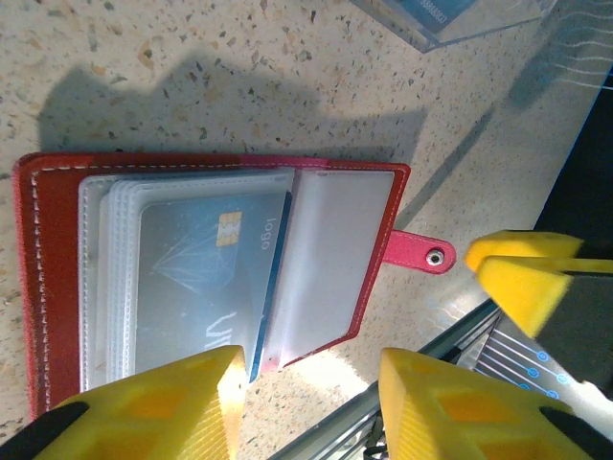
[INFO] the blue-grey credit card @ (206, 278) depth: 0.116 meters
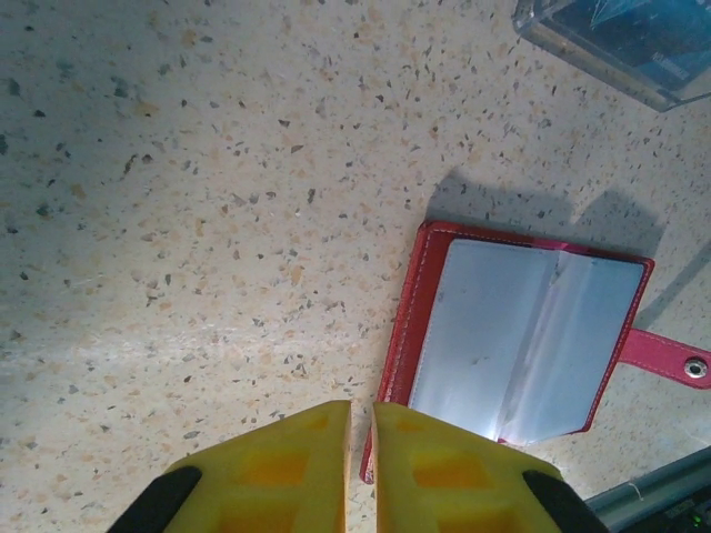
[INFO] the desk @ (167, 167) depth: 0.107 meters
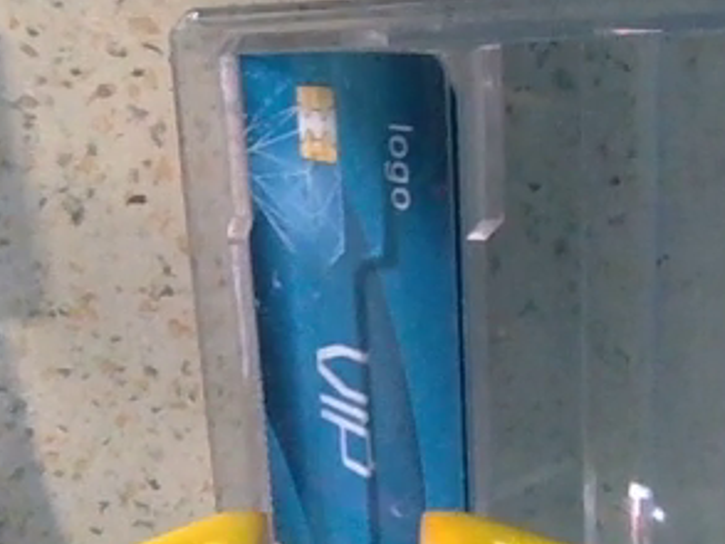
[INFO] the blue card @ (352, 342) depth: 0.144 meters
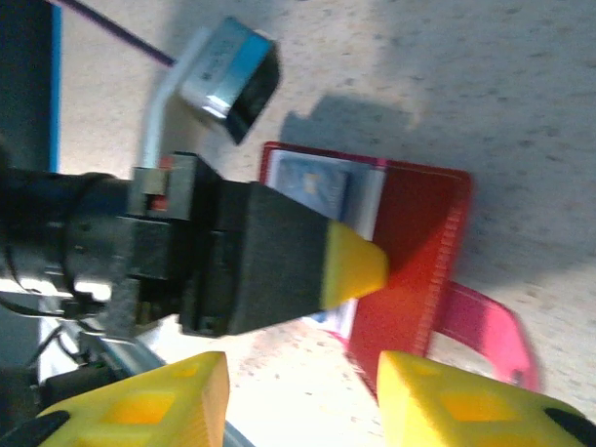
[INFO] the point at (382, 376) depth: 0.086 meters
